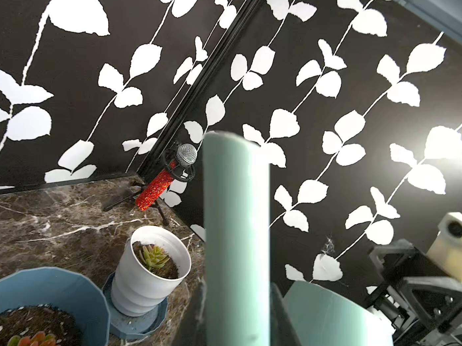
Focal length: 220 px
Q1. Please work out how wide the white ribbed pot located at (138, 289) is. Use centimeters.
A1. 10.9

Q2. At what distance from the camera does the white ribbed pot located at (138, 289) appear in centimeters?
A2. 38.3

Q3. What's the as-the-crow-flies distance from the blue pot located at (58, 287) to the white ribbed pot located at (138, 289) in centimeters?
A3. 12.4

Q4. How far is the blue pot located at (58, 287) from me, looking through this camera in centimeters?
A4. 28.5

